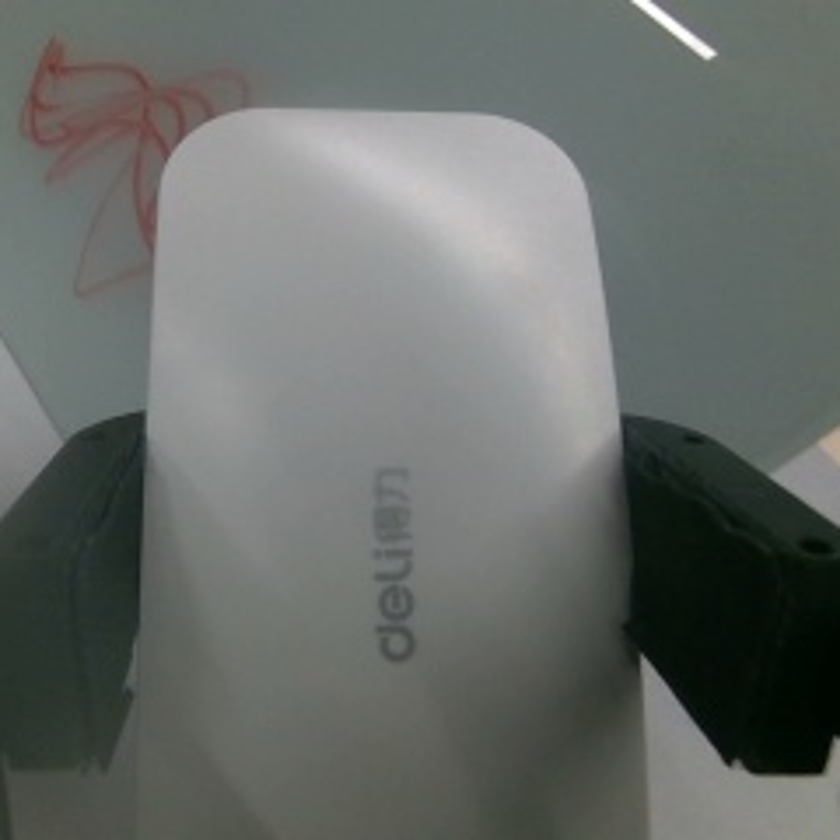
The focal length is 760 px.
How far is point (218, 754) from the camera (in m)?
0.08
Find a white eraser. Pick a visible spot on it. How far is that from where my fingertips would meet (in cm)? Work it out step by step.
Where the fingertips would meet: pixel (374, 463), depth ≈ 11.2 cm
White eraser: pixel (390, 677), depth ≈ 7.5 cm
Ahead = object depth - fingertip depth = 7.5 - 11.2 = -3.7 cm
Right of the fingertips ≈ -0.1 cm
Down from the fingertips ≈ 1.9 cm
Straight-line distance = √(ahead² + right² + down²) = √((-3.7)² + (-0.1)² + 1.9²) = 4.2 cm
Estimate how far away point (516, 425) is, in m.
0.08
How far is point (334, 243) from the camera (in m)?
0.08
